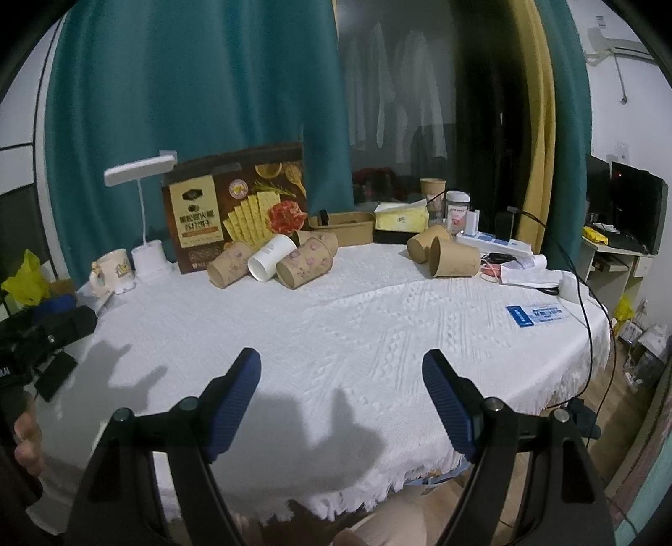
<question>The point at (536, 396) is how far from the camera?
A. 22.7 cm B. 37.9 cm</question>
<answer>A. 22.7 cm</answer>
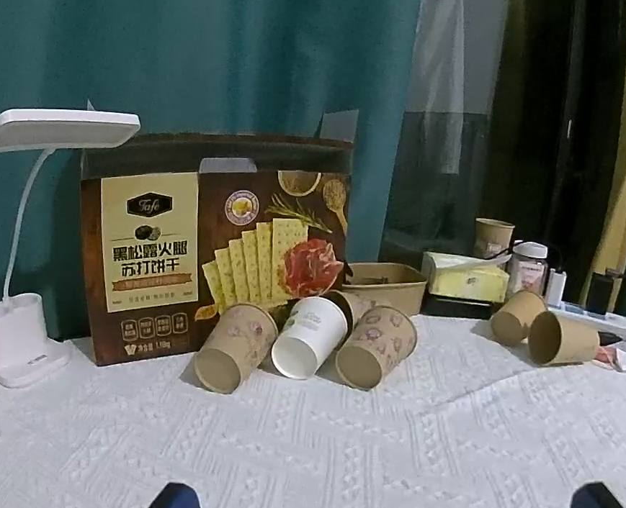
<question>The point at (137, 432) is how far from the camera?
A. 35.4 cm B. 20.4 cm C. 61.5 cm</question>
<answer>A. 35.4 cm</answer>
